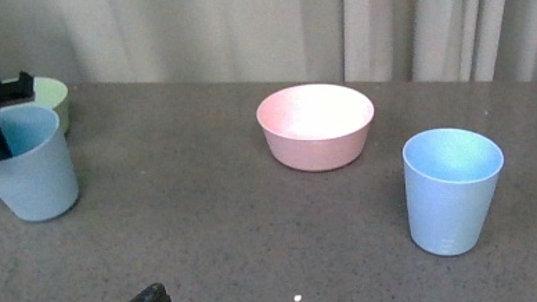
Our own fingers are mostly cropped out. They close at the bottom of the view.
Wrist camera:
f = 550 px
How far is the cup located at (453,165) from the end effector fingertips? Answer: 15.0in.
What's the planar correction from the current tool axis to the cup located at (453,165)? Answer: Right 3.1in and down 6.4in.
